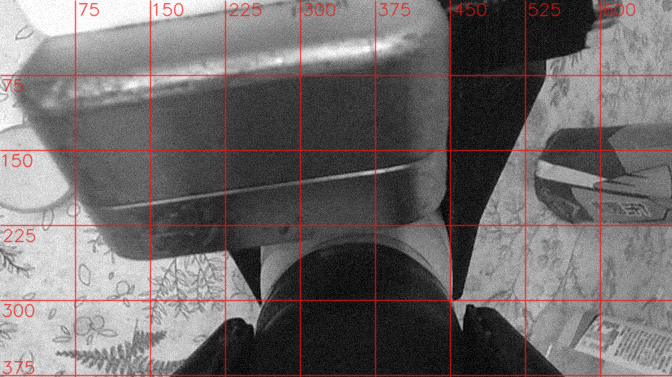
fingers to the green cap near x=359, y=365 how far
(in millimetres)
12 millimeters
